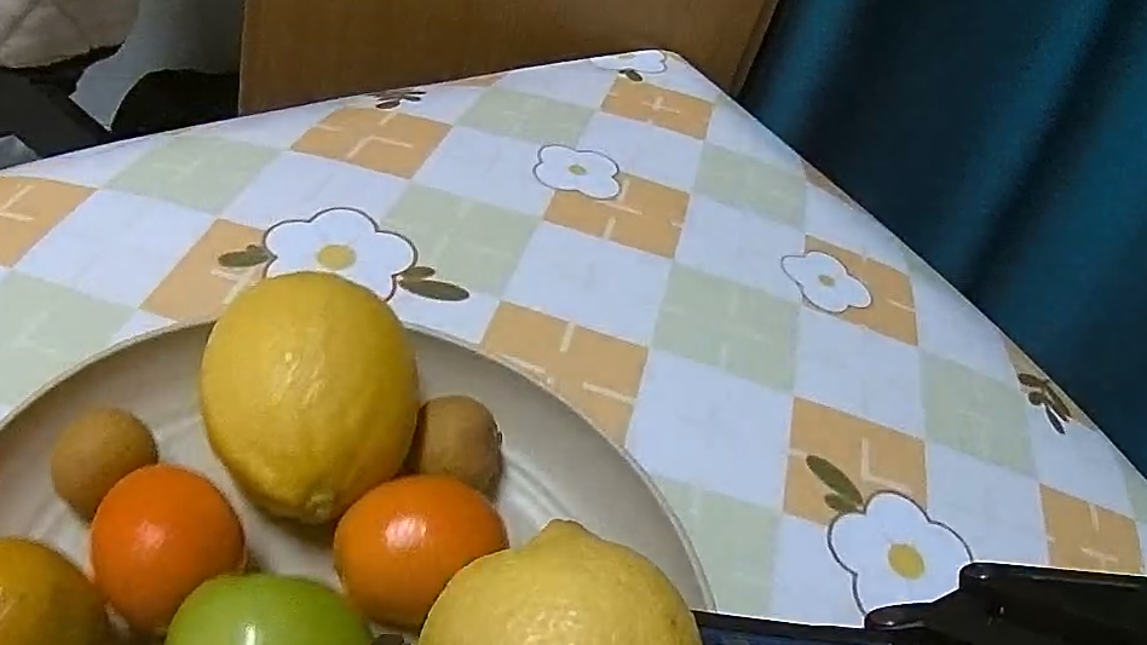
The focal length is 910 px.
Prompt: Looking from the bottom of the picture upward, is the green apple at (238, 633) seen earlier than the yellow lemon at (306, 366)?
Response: yes

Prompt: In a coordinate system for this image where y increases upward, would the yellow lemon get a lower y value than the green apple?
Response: no

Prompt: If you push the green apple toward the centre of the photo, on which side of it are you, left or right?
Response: left

